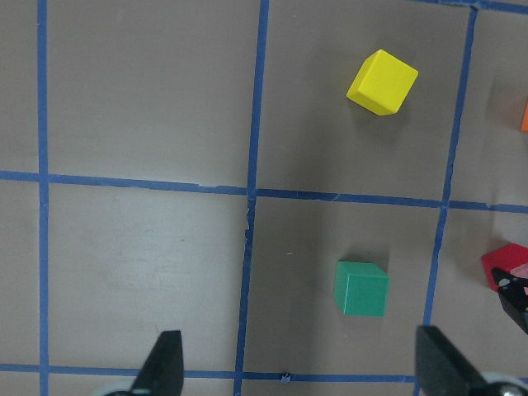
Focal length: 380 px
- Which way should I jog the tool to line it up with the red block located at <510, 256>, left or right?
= right
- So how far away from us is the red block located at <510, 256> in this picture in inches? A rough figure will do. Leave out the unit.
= 18
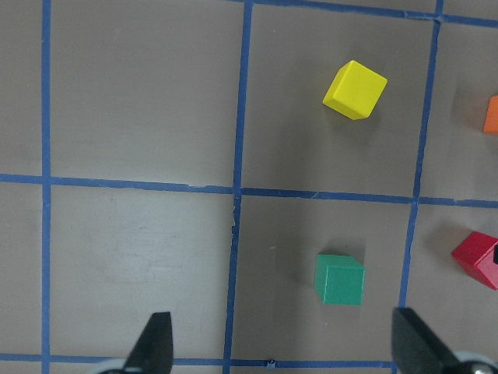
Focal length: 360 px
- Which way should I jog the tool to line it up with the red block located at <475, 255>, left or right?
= right
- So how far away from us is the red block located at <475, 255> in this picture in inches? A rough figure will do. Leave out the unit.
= 18
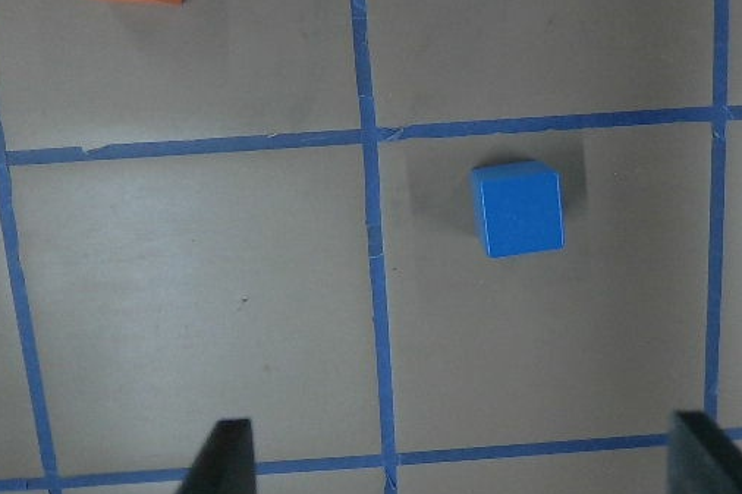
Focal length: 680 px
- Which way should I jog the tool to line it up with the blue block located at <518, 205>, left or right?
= right
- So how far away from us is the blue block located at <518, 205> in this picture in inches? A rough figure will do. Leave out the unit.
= 16
